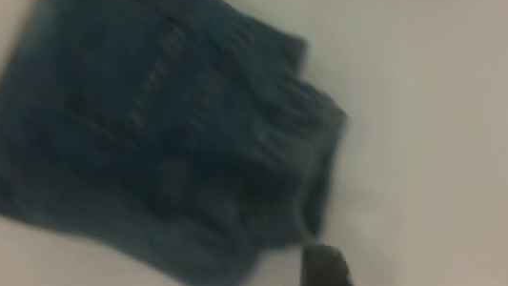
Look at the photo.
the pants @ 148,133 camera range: 46 cm
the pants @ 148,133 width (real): 28 cm
